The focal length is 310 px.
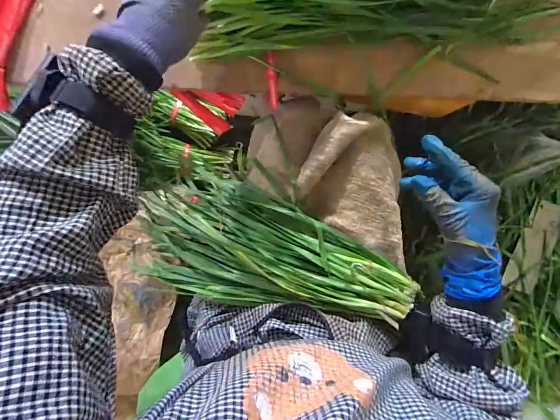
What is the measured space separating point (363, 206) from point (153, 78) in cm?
29.3

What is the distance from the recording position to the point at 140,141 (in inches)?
27.99

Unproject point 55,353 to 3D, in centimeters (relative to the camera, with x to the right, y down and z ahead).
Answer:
(-15.2, 9.7, 20.7)

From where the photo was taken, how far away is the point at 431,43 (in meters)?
0.390

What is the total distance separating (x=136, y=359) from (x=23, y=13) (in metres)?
0.609

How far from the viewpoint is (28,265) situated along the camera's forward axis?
0.220 metres

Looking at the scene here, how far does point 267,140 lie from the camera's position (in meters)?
0.450

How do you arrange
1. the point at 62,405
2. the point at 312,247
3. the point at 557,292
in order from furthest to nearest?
the point at 557,292
the point at 312,247
the point at 62,405

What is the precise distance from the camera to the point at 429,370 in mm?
373

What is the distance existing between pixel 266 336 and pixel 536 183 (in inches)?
21.41

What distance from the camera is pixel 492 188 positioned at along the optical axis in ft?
1.026

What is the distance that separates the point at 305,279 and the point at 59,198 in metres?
0.293

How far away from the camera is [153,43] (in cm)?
29.0

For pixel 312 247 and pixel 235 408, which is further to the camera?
pixel 312 247

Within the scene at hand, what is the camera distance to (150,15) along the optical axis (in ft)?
0.947

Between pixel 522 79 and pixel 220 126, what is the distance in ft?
1.378

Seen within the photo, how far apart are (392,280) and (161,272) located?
354mm

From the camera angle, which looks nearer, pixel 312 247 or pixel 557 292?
pixel 312 247

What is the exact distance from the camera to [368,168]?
1.325 ft

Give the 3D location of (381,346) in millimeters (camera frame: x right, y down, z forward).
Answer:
(136, 182, 409)

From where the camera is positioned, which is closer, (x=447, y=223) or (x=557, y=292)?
(x=447, y=223)

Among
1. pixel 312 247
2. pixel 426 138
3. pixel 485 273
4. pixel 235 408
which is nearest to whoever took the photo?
pixel 235 408

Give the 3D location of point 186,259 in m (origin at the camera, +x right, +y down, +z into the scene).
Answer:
(-0.150, 0.079, 0.491)
